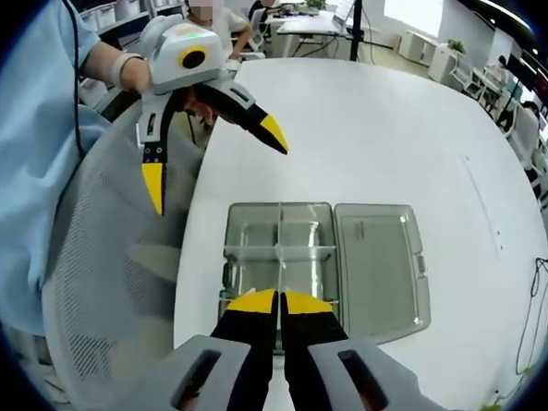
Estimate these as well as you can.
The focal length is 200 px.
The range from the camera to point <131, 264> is 21.6 cm.
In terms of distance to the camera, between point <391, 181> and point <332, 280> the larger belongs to point <391, 181>.
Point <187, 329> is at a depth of 19.2 cm.
